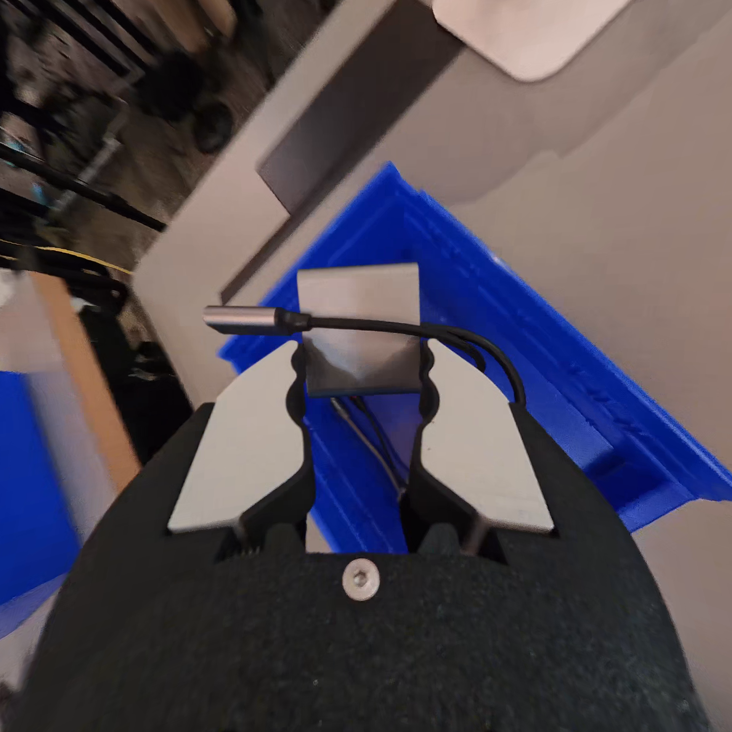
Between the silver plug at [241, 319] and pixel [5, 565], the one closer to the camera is the silver plug at [241, 319].
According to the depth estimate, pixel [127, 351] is 86 cm from the camera.
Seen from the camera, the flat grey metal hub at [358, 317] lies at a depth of 13 cm.
